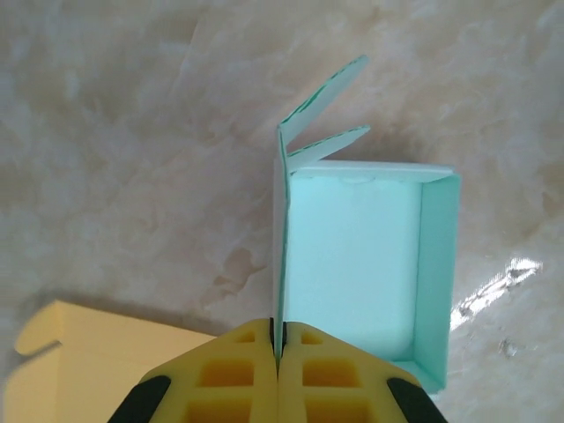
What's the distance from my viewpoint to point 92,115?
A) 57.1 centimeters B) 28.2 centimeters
B
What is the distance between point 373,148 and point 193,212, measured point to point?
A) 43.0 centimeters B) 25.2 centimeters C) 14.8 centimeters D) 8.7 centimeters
C
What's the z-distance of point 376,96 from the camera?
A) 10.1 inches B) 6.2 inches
A
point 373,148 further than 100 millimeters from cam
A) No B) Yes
B
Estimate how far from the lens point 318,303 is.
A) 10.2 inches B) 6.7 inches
A
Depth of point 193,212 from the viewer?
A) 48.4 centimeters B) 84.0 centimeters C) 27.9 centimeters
C
